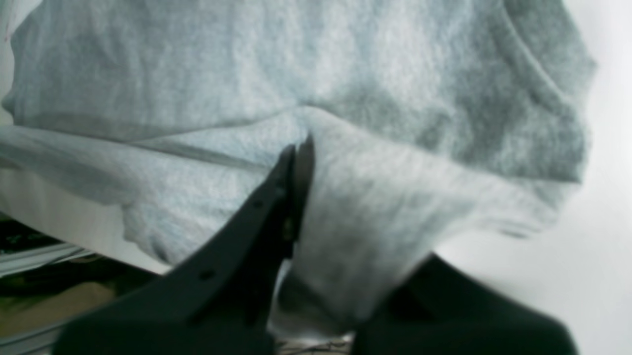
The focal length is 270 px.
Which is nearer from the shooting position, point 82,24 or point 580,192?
point 580,192

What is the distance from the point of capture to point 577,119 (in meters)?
0.115

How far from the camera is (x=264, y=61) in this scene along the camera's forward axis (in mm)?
185

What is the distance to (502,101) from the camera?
12.4cm

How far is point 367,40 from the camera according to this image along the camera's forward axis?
0.148 metres

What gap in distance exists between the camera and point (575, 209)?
125 mm

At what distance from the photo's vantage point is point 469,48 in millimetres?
128

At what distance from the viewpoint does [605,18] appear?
12.0cm

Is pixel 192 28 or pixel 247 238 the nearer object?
pixel 247 238

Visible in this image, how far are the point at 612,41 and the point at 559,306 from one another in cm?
12.8

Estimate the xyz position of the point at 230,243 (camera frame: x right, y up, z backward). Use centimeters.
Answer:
(-2.2, -1.7, -7.0)

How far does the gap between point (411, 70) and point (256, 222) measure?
0.113 meters

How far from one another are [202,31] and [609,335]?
0.305 meters

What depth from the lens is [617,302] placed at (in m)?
0.121

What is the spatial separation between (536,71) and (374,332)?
138mm

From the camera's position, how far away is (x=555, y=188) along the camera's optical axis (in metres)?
0.121

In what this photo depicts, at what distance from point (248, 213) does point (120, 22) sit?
0.267m

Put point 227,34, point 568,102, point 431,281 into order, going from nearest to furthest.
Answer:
1. point 431,281
2. point 568,102
3. point 227,34

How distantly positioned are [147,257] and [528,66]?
0.992 feet

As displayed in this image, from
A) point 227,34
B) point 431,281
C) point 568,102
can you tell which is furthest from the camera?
point 227,34

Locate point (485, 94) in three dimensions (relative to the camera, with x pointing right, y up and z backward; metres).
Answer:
(0.079, 0.039, -0.127)

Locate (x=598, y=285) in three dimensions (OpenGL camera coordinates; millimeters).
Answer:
(132, -51, -125)

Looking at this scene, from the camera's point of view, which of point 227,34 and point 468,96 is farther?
point 227,34
